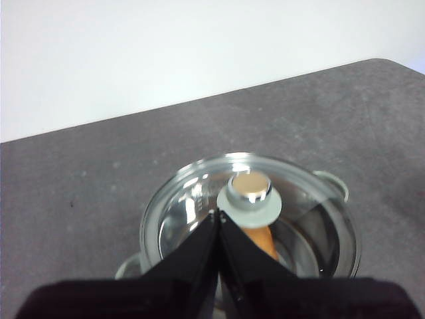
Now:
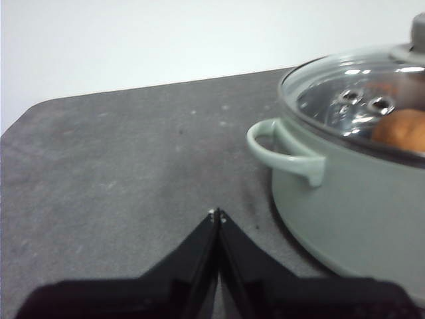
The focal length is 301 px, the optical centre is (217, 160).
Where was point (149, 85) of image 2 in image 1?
[34, 134]
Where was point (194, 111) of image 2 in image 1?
[84, 173]
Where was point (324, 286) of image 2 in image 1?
on the gripper
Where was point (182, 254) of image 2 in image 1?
on the gripper
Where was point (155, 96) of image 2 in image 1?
[42, 150]
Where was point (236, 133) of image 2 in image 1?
[126, 200]
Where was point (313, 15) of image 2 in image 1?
[193, 58]
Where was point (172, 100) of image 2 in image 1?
[61, 156]
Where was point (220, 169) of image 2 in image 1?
[111, 251]
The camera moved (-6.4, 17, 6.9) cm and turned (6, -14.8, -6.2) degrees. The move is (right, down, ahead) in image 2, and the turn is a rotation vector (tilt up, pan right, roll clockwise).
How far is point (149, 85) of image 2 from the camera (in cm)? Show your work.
Match in image 1: (34, 134)
Lens distortion: small
Corrected for the turn = (34, 134) rotated by (-6, 14.8, 6.2) degrees = (130, 153)
Disparity in y = 153 - 85 = 68 px
Pixels from centre = 153 - 160 = -7 px
Depth = (focal length * move down - pixels from centre * move ahead) / disparity = (301 * 17 - (-7) * 6.9) / 68 = (5117 - (-48.3)) / 68 = 5165.3 / 68 = 76.0 cm
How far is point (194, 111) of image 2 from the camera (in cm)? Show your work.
Match in image 1: (84, 173)
Lens distortion: small
Corrected for the turn = (84, 173) rotated by (-6, 14.8, 6.2) degrees = (166, 193)
Disparity in y = 193 - 111 = 82 px
Pixels from centre = 193 - 160 = 33 px
Depth = (focal length * move down - pixels from centre * move ahead) / disparity = (301 * 17 - 33 * 6.9) / 82 = (5117 - 227.7) / 82 = 4889.3 / 82 = 59.6 cm
